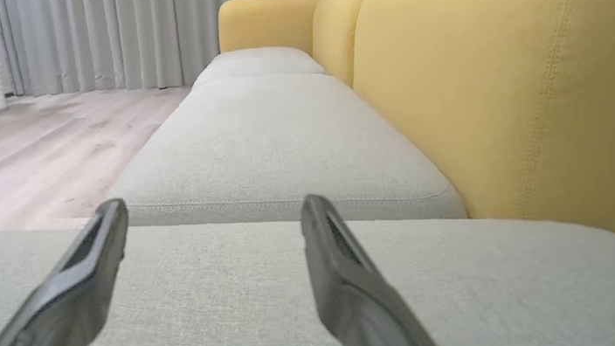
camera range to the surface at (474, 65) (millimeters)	699
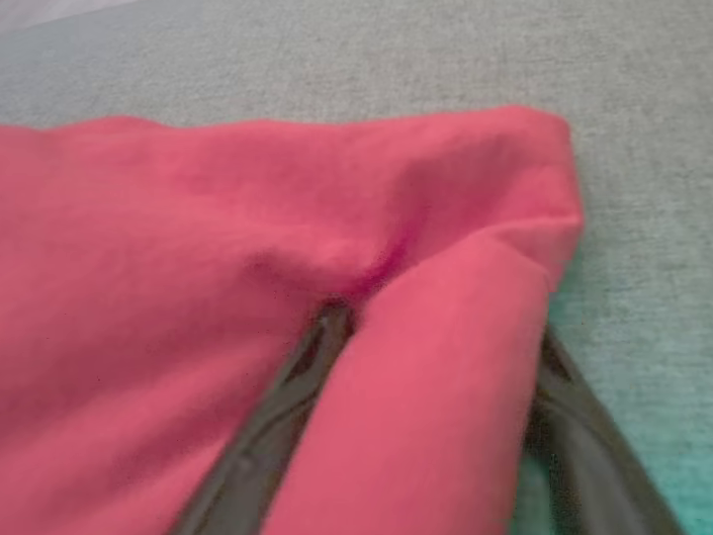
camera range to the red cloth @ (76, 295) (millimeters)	95
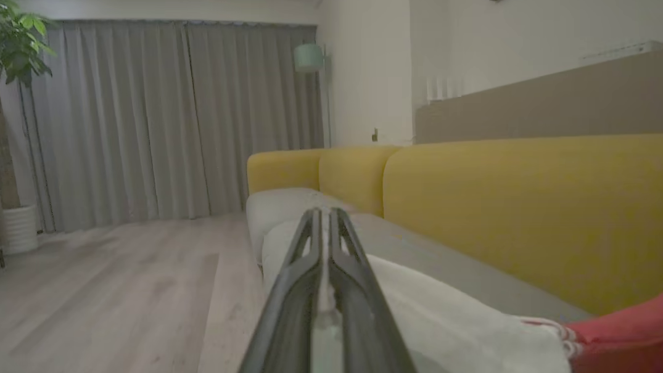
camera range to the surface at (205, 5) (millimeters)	3041
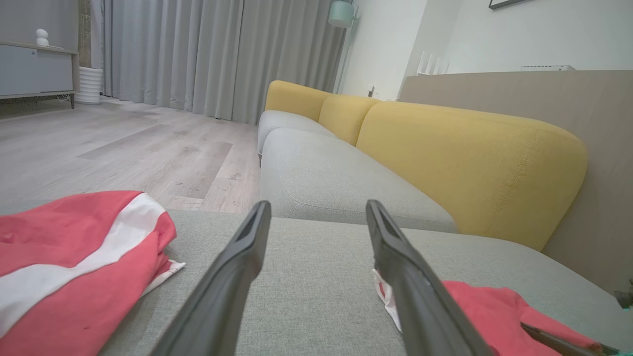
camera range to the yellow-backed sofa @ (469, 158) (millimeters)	777
